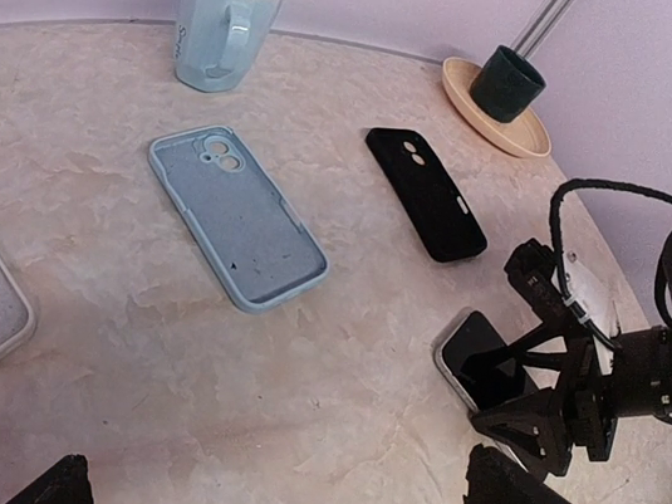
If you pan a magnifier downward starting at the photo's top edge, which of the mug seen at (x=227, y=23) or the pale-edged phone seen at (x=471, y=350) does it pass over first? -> The mug.
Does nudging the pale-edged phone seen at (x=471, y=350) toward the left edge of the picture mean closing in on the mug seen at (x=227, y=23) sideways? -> Yes.
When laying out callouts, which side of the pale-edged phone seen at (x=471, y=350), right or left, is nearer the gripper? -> Left.
